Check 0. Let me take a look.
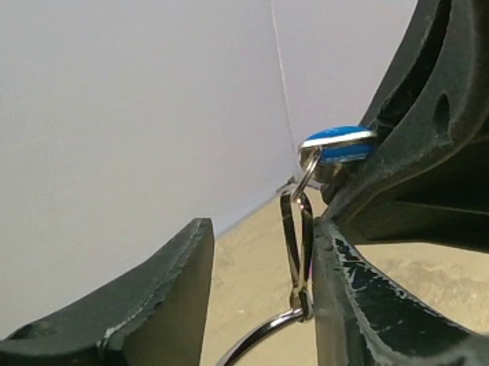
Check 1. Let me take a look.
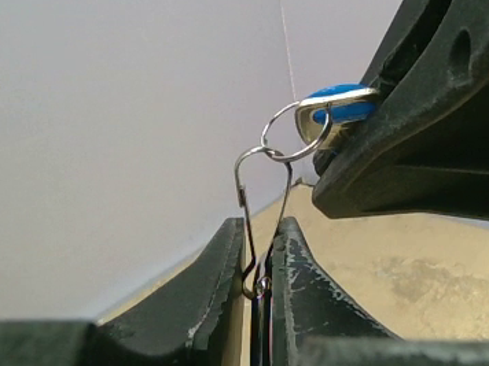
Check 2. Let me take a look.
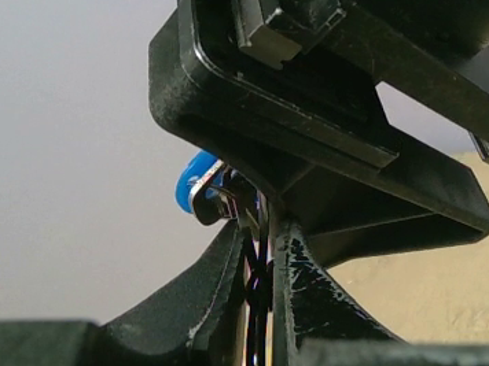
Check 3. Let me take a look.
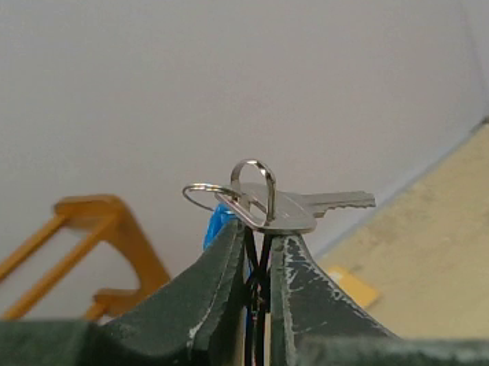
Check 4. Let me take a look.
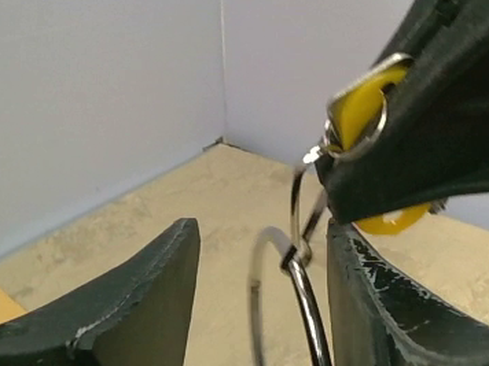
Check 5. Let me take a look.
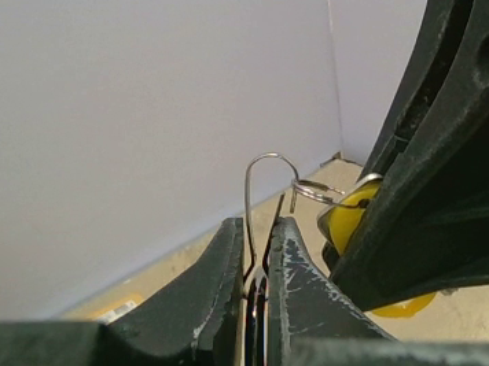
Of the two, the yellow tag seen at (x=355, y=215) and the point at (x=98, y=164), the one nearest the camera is the yellow tag seen at (x=355, y=215).
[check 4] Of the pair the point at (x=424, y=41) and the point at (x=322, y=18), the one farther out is the point at (x=322, y=18).
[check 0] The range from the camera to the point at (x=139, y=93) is 28.0 in.
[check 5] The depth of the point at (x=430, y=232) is 4.9 in.
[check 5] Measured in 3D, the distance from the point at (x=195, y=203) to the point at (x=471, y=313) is 15.9 in.
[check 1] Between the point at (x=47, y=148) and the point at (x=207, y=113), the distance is 9.6 in.
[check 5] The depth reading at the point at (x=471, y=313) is 21.2 in.
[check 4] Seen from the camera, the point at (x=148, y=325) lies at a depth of 3.6 in.
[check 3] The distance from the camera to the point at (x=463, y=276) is 26.4 in.
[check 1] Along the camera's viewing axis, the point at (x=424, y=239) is 28.4 in out.
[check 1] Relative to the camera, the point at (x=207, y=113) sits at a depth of 31.7 in.
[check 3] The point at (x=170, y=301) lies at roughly 3.6 in from the camera.
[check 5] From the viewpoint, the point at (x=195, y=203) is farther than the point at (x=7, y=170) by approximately 6.7 in.
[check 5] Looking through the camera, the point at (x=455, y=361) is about 1.3 in away.
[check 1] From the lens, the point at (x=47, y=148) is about 25.6 in away.
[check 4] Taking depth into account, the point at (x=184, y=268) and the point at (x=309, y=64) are 27.3 in apart.
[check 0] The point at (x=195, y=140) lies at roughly 31.2 in from the camera.
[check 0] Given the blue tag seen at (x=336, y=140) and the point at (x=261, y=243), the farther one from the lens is the point at (x=261, y=243).
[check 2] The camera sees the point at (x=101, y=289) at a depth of 29.2 in.
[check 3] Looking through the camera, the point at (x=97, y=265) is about 28.0 in away.
